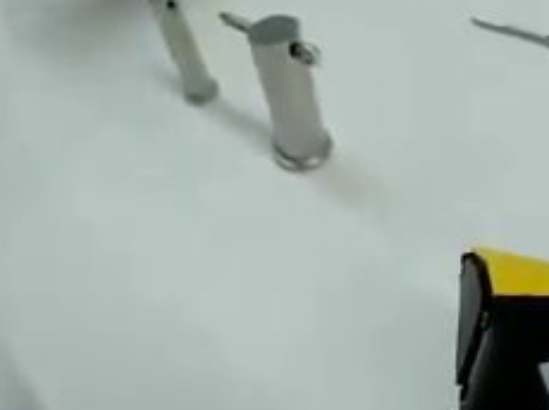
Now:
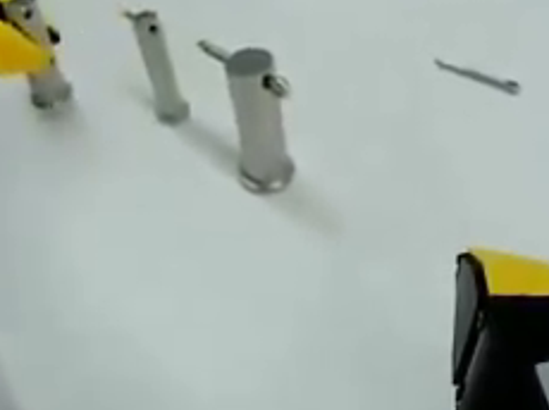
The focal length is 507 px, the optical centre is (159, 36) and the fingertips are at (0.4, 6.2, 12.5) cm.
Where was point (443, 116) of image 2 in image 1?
[480, 76]
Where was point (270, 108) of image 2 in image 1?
[301, 78]
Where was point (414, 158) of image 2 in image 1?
[453, 123]
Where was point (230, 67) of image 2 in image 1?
[253, 37]
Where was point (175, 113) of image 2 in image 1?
[203, 92]
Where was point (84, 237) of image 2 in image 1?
[114, 226]
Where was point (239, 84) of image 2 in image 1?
[265, 55]
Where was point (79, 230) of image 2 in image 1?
[109, 219]
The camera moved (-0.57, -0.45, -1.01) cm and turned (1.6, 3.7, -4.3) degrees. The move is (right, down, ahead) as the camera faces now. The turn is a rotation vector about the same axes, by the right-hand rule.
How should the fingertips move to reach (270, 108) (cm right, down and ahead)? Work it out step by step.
Match in image 1: (301, 78)
Lens distortion: small
With the camera's turn undone = (301, 78) rotated by (-1.6, -3.7, 4.3) degrees = (263, 101)
Parallax in x = 263 - 270 = -7 px, too small to triangulate
Estimated depth ≈ 19.4 cm
Right of the camera = (x - centre x) × depth / focal length = (270 - 159) × 19.4 / 507 = 4.2 cm
Down from the camera = (y - centre y) × depth / focal length = (108 - 36) × 19.4 / 507 = 2.8 cm
Offset = (right, down, depth) - fingertips = (4.2, 2.8, 19.4) - (0.4, 6.2, 12.5) = (3.8, -3.4, 6.9) cm
Is that point where the fingertips would close? no
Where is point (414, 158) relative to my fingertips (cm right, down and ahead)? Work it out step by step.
Match in image 1: (453, 123)
Lens distortion: too large to triangulate
Estimated depth ≈ 20.6 cm
Right of the camera ≈ 11.6 cm
Down from the camera ≈ 5.6 cm
Offset = (right, down, depth) - fingertips = (11.6, 5.6, 20.6) - (0.4, 6.2, 12.5) = (11.2, -0.6, 8.1) cm
Is that point where the fingertips would close? no
